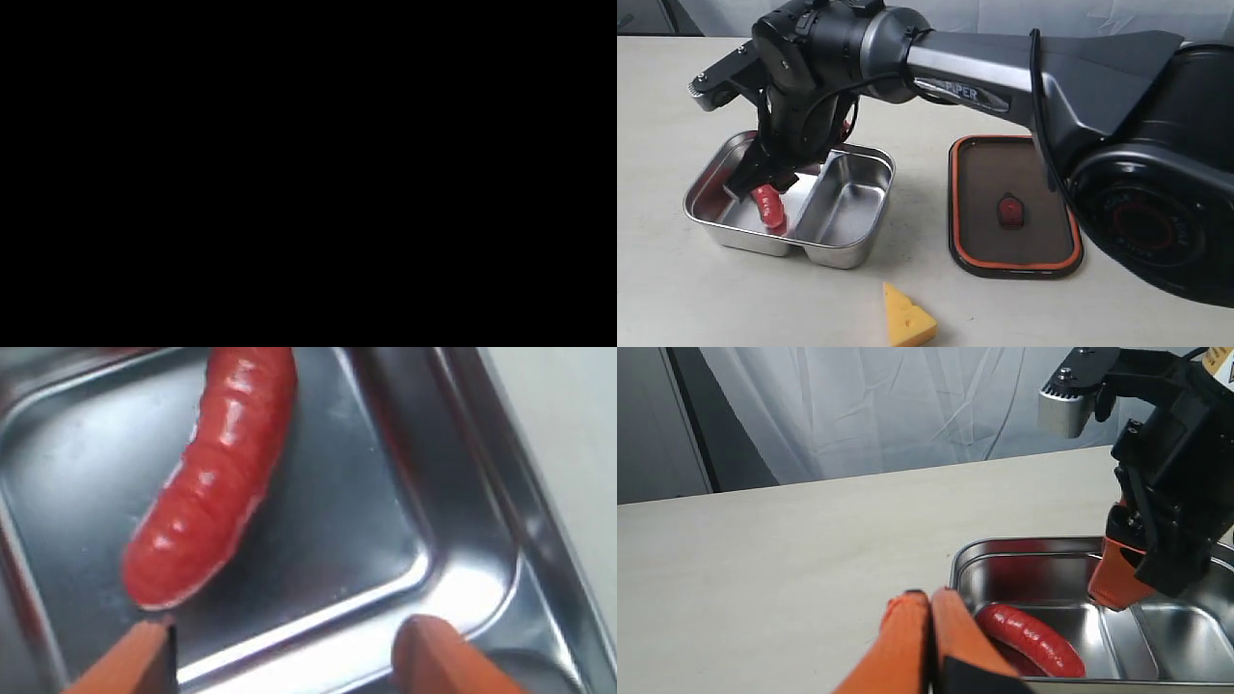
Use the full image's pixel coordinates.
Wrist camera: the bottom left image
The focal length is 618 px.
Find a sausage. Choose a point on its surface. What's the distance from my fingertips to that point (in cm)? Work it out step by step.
Where the fingertips would meet: at (294, 660), depth ≈ 12.0 cm
Sausage: at (218, 462), depth ≈ 16.7 cm
Forward = object depth − fingertip depth = 16.7 − 12.0 = 4.7 cm
Right of the fingertips ≈ -2.1 cm
Down from the fingertips ≈ -4.1 cm
Total distance = √(forward² + right² + down²) = √(4.7² + (-2.1)² + (-4.1)²) = 6.6 cm
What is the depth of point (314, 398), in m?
0.197
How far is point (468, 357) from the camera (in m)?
0.149
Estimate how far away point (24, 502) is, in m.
0.188
